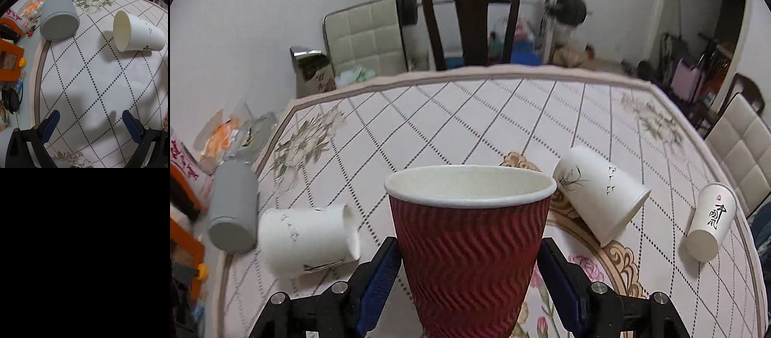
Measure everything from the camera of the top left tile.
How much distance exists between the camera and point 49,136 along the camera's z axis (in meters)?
0.071

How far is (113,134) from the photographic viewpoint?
0.413 ft

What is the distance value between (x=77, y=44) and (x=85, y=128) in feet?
0.556

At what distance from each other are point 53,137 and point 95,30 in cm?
26.7

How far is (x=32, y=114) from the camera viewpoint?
0.567 feet

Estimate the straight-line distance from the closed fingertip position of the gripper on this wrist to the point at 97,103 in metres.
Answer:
0.017

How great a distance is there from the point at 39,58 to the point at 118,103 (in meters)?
0.207

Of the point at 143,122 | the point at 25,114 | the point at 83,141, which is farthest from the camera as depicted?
the point at 25,114

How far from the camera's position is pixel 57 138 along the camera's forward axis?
0.153 meters

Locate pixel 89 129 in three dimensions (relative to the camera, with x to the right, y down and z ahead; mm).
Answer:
(9, 89, 137)

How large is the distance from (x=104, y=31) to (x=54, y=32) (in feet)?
0.332

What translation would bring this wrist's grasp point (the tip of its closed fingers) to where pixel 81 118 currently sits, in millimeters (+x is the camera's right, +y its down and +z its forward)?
(-16, 24, 14)

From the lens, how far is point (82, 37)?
149mm

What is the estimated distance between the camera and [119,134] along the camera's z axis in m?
0.123

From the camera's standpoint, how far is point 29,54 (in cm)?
19.1

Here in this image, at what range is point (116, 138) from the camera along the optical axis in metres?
0.124

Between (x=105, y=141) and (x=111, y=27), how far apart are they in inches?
9.70

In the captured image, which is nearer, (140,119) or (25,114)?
(140,119)

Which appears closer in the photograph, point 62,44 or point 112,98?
point 112,98

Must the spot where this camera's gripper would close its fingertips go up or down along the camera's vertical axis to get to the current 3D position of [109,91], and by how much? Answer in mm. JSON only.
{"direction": "up", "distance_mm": 28}

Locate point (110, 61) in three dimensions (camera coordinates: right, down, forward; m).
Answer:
(0.048, -0.041, 0.134)

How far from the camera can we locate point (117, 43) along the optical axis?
0.120 metres

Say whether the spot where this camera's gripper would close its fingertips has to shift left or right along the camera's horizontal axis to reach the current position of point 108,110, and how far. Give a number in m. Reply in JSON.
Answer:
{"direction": "right", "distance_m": 0.032}

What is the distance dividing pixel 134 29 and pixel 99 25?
10.3 cm

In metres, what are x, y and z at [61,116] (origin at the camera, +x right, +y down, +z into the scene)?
(-0.048, 0.066, 0.152)

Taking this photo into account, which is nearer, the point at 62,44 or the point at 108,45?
the point at 108,45

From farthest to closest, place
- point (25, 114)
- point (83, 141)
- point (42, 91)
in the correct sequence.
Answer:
1. point (25, 114)
2. point (42, 91)
3. point (83, 141)
